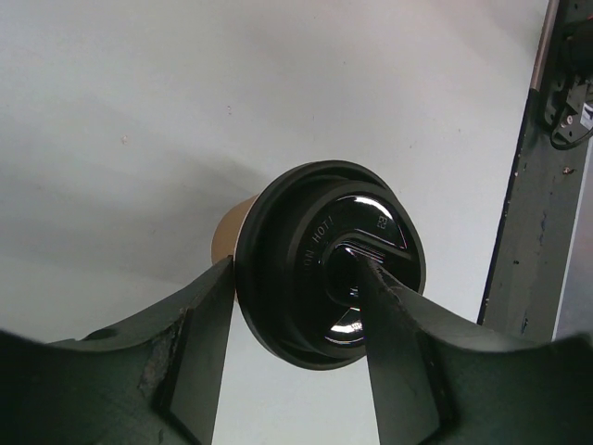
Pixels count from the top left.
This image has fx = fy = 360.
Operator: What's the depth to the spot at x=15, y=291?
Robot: 175 mm
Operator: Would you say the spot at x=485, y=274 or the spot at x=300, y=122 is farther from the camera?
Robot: the spot at x=485, y=274
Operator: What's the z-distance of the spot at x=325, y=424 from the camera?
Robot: 260 mm
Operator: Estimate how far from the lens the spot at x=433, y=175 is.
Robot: 310 mm
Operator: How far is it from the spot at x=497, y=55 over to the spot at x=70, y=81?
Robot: 366 mm
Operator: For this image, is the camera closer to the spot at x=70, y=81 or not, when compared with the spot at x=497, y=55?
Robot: yep
